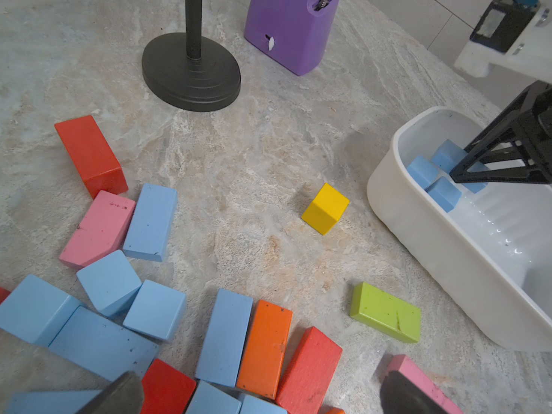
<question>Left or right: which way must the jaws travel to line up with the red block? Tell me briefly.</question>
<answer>Left, that's it.</answer>
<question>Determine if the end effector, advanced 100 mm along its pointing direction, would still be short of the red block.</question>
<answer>yes</answer>
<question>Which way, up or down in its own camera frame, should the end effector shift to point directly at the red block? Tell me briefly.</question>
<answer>The answer is up.</answer>
